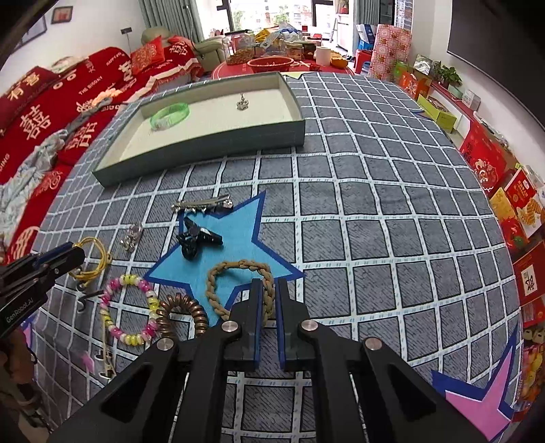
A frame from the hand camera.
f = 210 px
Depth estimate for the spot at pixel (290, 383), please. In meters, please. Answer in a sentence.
In this image, the depth of the spot at pixel (290, 383) is roughly 0.112 m.
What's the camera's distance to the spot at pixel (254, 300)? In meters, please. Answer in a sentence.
From the viewpoint of this photo, the spot at pixel (254, 300) is 0.095 m away.
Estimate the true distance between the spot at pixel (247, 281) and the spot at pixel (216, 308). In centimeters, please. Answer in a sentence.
Between the spot at pixel (247, 281) and the spot at pixel (216, 308), the distance is 3.1 cm.
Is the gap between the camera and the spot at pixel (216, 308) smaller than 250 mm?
yes
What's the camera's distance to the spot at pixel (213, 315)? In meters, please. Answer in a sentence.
The spot at pixel (213, 315) appears at a camera distance of 0.142 m.
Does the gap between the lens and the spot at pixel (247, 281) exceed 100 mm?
yes
